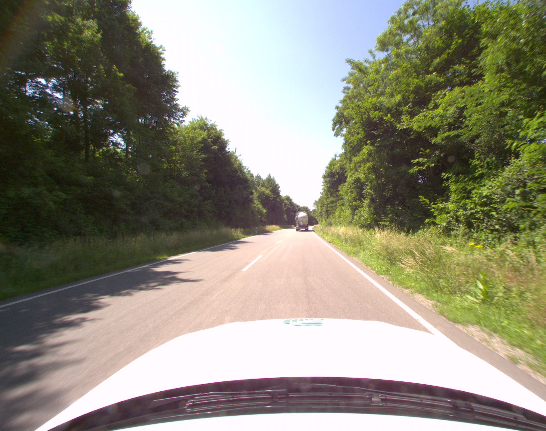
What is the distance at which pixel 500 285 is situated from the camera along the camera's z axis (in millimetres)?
3995

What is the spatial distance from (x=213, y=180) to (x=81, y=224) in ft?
85.0

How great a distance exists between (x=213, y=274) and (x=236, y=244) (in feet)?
35.0

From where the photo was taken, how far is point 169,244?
15541 millimetres

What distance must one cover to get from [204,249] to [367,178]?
58.0ft

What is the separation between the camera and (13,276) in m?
7.42

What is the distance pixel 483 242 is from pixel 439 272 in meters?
3.23

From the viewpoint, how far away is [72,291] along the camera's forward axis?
6.30 meters

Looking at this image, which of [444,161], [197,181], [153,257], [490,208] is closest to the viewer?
[490,208]

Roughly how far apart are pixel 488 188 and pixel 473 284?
5694 millimetres

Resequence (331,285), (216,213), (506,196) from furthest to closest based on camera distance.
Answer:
(216,213)
(506,196)
(331,285)

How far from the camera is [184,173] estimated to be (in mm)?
31071

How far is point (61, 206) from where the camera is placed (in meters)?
12.8

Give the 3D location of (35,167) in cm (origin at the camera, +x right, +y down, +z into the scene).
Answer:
(-970, -196, 1178)

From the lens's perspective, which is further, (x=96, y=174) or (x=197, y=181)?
(x=197, y=181)

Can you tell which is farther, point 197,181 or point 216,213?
point 216,213

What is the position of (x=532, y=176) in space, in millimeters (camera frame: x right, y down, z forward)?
(7189, -1058, 6311)

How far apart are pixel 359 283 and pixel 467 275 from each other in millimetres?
2311

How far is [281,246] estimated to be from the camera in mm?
16872

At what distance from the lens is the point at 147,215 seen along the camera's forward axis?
20.4 m

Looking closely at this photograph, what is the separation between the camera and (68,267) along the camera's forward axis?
873 centimetres

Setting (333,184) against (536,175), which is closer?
(536,175)

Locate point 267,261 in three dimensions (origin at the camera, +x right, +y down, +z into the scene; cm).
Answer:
(-16, 186, 1045)
